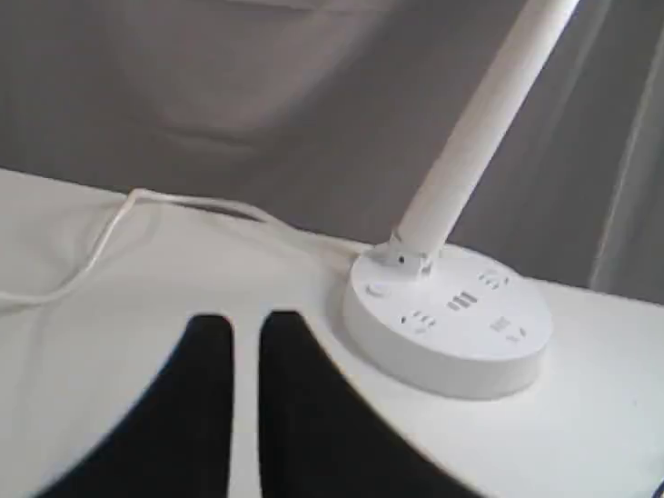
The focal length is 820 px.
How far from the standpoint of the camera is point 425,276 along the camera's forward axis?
0.624 m

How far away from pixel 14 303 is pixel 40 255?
0.064m

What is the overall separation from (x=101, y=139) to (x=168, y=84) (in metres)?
0.170

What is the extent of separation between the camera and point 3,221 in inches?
25.26

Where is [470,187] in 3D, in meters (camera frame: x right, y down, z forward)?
(0.095, -0.043, 0.578)

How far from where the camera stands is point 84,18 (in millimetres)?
1336

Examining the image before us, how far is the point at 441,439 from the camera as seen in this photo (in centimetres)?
52.6

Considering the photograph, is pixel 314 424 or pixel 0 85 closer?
pixel 314 424

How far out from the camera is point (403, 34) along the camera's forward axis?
50.56 inches

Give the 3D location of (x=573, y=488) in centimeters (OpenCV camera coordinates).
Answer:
(13.9, 13.8, 51.6)

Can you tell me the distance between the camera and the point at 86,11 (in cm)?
132.9

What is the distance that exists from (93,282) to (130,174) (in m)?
0.910

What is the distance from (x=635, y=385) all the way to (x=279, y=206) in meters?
0.906

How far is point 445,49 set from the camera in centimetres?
127.8

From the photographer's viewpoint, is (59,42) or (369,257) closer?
(369,257)

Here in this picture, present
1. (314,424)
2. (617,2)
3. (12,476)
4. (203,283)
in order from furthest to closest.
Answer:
1. (617,2)
2. (203,283)
3. (12,476)
4. (314,424)

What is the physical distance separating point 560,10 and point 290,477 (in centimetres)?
48.1

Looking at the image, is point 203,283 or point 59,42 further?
point 59,42

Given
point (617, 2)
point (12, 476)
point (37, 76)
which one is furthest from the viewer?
point (37, 76)

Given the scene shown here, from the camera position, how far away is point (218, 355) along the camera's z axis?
10.3 centimetres

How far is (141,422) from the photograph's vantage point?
0.279ft

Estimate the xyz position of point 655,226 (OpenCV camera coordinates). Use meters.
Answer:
(0.484, -0.037, 1.313)

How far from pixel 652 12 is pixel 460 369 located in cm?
82.1
